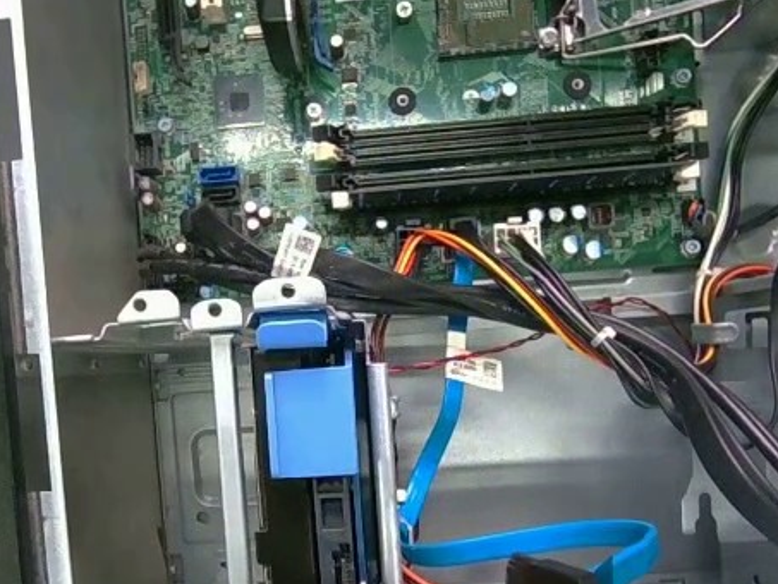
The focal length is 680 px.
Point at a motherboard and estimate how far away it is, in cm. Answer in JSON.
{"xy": [370, 105], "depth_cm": 29.9}
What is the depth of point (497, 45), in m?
0.294
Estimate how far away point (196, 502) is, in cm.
32.5
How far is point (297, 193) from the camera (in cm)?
30.2
